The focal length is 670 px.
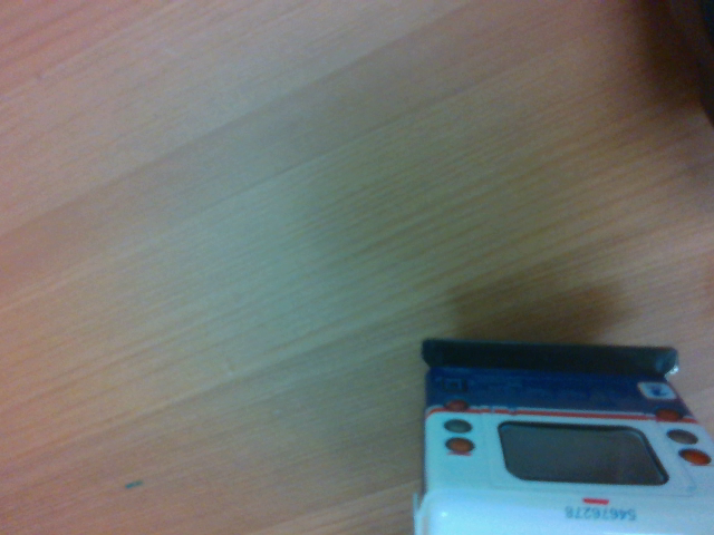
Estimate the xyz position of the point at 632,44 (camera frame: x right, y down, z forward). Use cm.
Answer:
(5.8, -4.7, 14.6)

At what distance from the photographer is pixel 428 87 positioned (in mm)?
157

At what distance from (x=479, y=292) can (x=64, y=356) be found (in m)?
0.116

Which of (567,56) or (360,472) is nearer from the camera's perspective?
(567,56)

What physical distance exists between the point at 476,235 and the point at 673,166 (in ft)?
0.151

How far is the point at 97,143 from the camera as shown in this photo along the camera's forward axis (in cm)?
16.9

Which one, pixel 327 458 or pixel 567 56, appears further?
pixel 327 458

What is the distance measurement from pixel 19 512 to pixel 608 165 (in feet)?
0.650

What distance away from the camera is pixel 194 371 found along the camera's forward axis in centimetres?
18.9

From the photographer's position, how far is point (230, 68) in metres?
0.161

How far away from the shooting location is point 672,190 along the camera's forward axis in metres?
0.156

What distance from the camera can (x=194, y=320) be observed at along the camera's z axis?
0.183 meters

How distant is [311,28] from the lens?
0.510 ft

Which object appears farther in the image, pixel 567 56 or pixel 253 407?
pixel 253 407

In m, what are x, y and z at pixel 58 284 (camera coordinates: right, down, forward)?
(-0.081, 0.006, 0.184)

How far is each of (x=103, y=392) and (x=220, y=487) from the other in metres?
0.044

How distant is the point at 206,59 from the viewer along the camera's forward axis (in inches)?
6.31

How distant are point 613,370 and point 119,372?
0.130m

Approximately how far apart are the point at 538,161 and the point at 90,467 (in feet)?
0.506

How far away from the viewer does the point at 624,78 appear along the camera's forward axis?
14.8 cm

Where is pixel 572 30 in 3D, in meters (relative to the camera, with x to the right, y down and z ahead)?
(0.046, -0.050, 0.147)
